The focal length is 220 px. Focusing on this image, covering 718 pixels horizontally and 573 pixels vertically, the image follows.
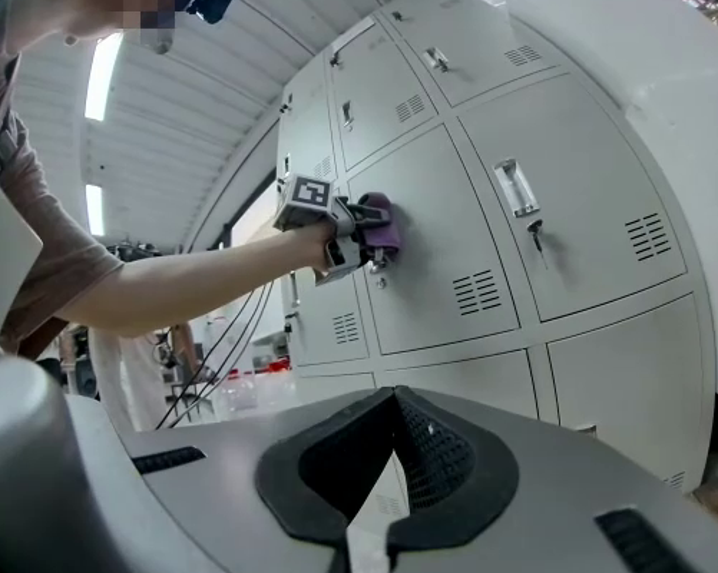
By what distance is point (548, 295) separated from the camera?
24.0 centimetres

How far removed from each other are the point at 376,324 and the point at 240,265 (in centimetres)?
26.7

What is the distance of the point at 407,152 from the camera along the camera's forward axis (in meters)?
0.404

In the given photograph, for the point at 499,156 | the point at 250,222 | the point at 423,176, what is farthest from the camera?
the point at 250,222

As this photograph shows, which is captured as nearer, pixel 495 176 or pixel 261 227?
pixel 495 176

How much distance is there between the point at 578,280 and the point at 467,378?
227mm

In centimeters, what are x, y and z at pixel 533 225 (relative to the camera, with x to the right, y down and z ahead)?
(24.0, -8.6, 23.6)

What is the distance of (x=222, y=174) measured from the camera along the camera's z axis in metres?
2.468

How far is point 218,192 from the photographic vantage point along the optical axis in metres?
2.605

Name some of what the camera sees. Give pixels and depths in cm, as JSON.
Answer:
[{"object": "cloth", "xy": [384, 238], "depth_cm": 37.6}]

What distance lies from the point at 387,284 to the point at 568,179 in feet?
1.189

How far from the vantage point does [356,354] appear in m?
0.457

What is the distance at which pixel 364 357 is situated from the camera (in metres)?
0.442

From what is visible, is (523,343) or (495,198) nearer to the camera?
(523,343)

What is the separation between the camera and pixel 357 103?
0.518 meters

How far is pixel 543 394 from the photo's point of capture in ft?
0.754

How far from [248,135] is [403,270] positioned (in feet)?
8.782

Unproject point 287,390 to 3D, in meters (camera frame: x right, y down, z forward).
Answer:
(-0.379, 0.532, 1.052)
